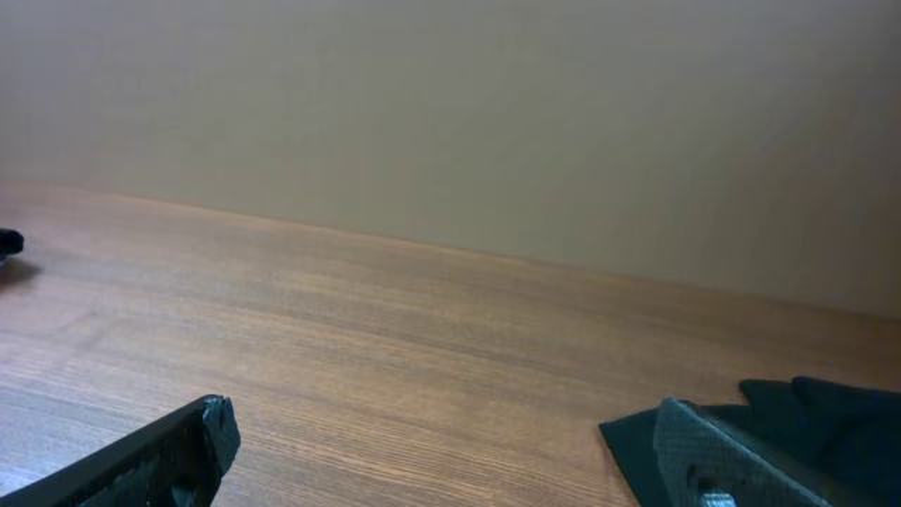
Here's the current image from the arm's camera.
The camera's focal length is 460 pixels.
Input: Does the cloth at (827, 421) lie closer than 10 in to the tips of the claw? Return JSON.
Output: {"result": false}
